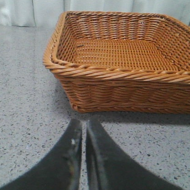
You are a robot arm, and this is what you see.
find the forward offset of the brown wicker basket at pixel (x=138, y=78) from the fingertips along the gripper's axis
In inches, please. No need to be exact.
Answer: 4 inches
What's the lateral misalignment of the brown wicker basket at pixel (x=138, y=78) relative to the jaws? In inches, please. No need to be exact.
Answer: right by 2 inches
